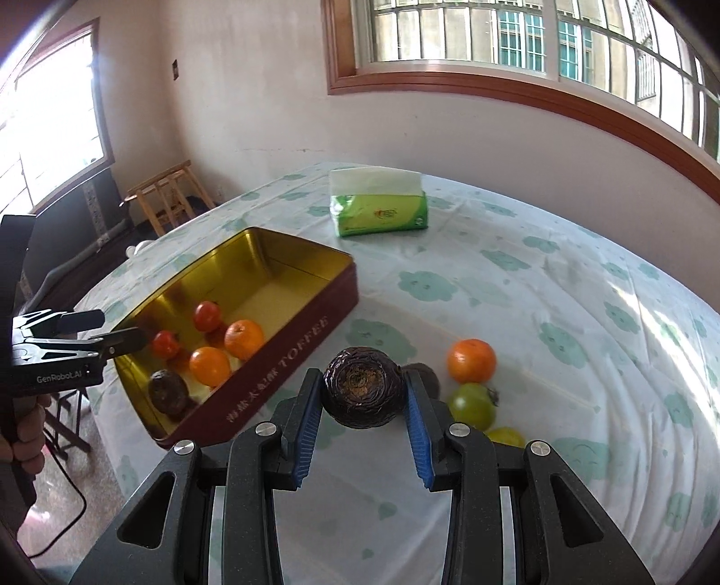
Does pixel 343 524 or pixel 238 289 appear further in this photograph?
pixel 238 289

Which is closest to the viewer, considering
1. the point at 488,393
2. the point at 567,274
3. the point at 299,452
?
the point at 299,452

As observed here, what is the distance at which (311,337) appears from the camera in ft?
0.767

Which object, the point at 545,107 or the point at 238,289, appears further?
the point at 545,107

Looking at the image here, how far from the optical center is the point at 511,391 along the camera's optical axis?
0.651ft

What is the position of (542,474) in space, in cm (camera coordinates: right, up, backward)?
(4.8, -4.5, -5.2)

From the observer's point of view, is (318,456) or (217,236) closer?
(318,456)

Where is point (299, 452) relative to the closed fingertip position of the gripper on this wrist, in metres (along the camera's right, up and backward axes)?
(-0.020, -0.008, 0.056)

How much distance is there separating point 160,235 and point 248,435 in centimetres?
142.8

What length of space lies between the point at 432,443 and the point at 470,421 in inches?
4.39

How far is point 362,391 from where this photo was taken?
104mm

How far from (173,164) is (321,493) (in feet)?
10.397

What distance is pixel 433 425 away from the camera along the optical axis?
7.9 centimetres

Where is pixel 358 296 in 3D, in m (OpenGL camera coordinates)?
(-0.003, 0.009, -0.283)

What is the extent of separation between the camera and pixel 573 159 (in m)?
0.483

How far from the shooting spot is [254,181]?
1484 mm

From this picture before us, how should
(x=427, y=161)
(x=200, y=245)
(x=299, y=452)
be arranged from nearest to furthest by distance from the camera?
(x=299, y=452) < (x=200, y=245) < (x=427, y=161)

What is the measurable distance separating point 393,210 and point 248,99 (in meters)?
1.383

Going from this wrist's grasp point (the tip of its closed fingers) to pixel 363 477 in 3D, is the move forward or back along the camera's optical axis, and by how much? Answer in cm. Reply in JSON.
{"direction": "forward", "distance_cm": 3.2}

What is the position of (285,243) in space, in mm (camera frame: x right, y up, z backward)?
(-90, 72, -314)

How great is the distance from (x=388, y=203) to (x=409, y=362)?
0.229 metres

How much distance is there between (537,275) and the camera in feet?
0.999

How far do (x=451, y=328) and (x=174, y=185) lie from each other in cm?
153.9

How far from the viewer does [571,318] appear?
247 mm

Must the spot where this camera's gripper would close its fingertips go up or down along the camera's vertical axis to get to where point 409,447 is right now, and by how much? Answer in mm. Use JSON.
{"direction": "down", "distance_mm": 64}

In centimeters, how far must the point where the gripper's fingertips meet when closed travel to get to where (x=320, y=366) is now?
11.1

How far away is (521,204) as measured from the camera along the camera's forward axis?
47.5 cm
